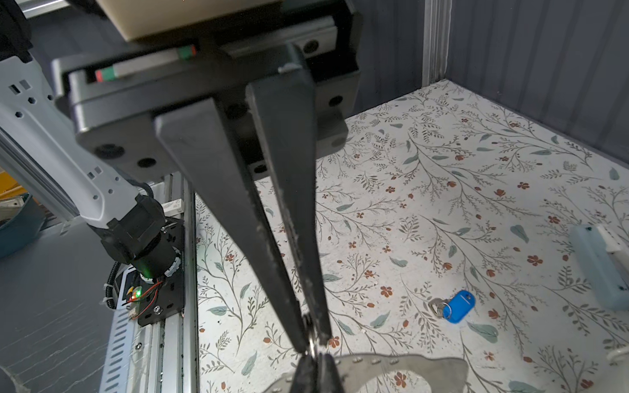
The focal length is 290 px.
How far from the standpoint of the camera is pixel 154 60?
0.09m

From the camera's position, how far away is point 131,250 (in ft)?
1.37

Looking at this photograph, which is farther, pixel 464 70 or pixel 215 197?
pixel 464 70

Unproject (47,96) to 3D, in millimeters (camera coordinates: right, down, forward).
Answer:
(-295, -102, 324)

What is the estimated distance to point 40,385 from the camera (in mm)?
407

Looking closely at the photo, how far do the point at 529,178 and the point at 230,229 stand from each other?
555 mm

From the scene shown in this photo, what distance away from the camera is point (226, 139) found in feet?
0.28

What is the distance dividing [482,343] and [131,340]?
1.576 feet

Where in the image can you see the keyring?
[459, 306]

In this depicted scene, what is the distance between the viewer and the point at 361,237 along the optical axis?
47.3 centimetres

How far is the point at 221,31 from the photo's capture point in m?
0.09

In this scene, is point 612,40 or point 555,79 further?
point 555,79

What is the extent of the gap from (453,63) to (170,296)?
0.85 metres

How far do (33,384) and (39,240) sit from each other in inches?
14.86

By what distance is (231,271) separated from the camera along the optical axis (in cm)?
48.2

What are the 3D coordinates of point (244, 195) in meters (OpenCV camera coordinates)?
(-0.021, 0.000, 0.086)

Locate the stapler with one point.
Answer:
(603, 266)

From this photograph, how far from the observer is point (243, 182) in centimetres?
8.6

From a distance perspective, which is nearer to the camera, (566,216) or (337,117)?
(337,117)
